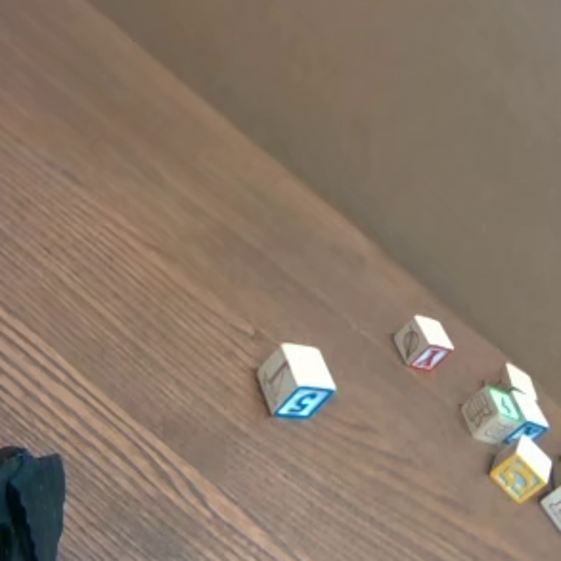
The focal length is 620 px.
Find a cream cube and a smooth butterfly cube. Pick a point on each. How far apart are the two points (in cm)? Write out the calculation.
Cream cube: at (293, 376), depth ≈ 34.7 cm
Smooth butterfly cube: at (523, 464), depth ≈ 44.5 cm
Gap in the image plane ≈ 17.6 cm
Depth gap = 44.5 - 34.7 = 9.8 cm
Total distance = √(gap in the image plane² + depth gap²) = √(17.6² + 9.8²) = 20.1 cm
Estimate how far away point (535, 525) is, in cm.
44.2
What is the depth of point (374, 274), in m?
0.582
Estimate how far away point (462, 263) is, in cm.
64.3
